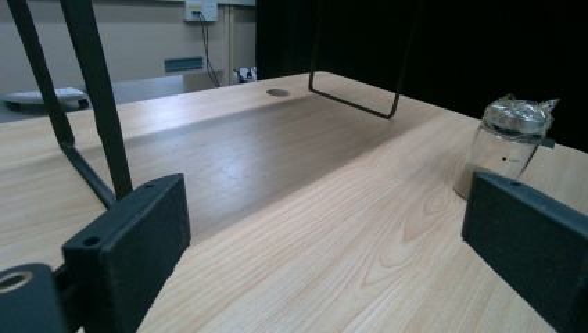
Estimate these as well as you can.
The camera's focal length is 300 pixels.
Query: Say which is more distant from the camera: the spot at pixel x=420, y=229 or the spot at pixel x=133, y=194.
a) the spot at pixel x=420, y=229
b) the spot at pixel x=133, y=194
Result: a)
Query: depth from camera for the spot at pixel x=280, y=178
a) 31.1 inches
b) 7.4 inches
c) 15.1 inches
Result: c)
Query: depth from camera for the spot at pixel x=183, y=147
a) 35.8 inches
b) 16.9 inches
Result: b)
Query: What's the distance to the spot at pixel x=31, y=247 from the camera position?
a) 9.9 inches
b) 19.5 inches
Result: a)
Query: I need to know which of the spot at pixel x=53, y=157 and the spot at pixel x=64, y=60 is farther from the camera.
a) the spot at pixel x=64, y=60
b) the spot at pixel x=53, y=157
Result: a)
